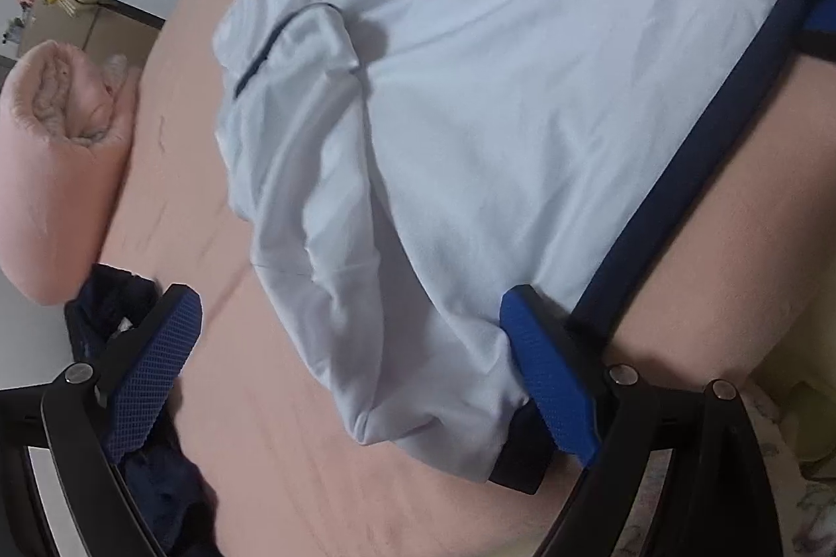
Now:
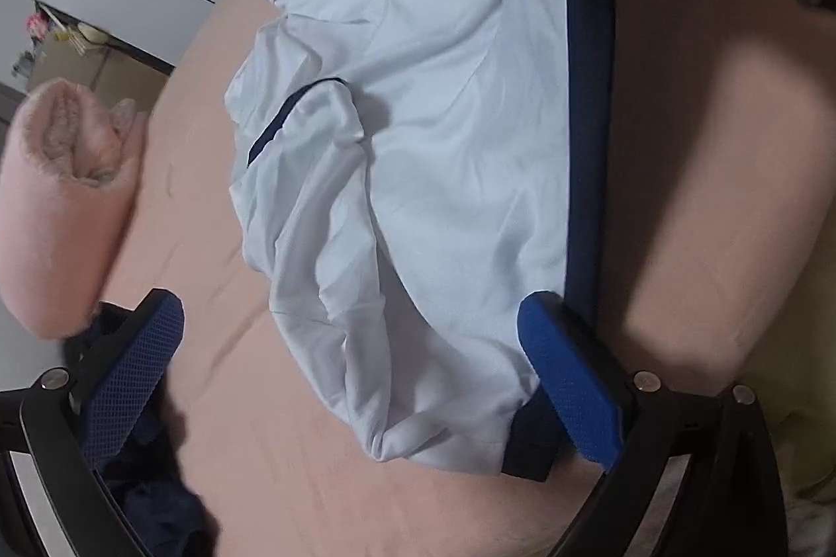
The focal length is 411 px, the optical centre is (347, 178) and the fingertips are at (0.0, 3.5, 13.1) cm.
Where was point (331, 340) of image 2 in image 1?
[318, 299]
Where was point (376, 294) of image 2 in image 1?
[369, 250]
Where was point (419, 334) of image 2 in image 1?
[416, 302]
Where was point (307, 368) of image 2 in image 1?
[293, 331]
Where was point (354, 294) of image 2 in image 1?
[343, 250]
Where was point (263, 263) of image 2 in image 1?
[249, 211]
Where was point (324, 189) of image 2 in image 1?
[313, 123]
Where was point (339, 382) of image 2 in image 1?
[326, 348]
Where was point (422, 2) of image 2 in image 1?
out of view
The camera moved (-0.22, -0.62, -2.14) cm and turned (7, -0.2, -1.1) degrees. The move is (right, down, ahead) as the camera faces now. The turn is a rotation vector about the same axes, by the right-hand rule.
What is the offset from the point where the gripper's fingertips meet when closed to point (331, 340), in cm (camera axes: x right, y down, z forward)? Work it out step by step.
Match in image 1: (318, 299)
Lens distortion: too large to triangulate
Depth by eye ≈ 15.2 cm
Right of the camera ≈ -0.6 cm
Down from the camera ≈ 6.4 cm
Offset = (right, down, depth) - fingertips = (-0.6, 6.4, 15.2) - (0.0, 3.5, 13.1) = (-0.6, 2.9, 2.1) cm
Between the fingers? no
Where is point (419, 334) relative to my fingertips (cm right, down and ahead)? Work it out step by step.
Match in image 1: (416, 302)
Lens distortion: too large to triangulate
Depth by eye ≈ 13.0 cm
Right of the camera ≈ 2.5 cm
Down from the camera ≈ 5.3 cm
Offset = (right, down, depth) - fingertips = (2.5, 5.3, 13.0) - (0.0, 3.5, 13.1) = (2.5, 1.8, -0.1) cm
Between the fingers? maybe
